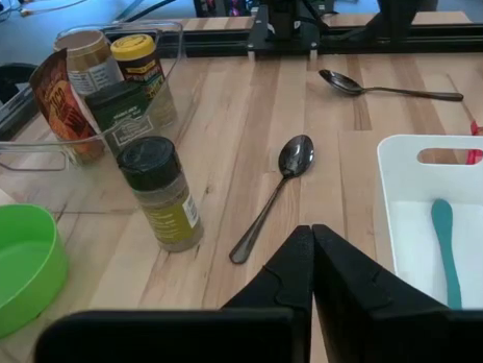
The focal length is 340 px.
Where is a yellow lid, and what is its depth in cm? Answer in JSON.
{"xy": [134, 46], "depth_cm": 38.5}
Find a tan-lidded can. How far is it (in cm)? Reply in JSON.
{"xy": [93, 71], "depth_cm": 39.8}
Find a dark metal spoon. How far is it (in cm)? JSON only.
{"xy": [297, 154], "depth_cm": 38.1}
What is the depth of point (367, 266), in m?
0.075
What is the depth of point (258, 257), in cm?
31.1
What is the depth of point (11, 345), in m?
0.263
